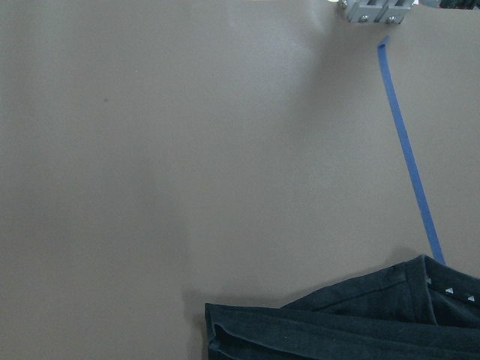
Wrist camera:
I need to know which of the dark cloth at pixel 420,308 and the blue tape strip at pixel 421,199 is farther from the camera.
The blue tape strip.

